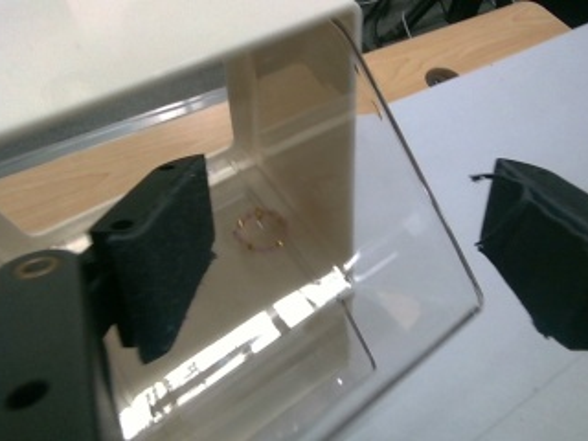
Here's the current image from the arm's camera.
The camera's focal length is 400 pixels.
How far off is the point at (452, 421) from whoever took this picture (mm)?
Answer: 280 mm
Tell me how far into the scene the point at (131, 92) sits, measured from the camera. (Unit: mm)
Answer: 90 mm
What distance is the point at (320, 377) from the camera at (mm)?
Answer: 294 mm
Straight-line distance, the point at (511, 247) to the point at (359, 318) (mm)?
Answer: 233 mm
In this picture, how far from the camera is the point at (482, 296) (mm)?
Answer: 318 mm
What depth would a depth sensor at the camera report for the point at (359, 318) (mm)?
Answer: 316 mm
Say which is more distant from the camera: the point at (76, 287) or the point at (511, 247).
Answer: the point at (511, 247)
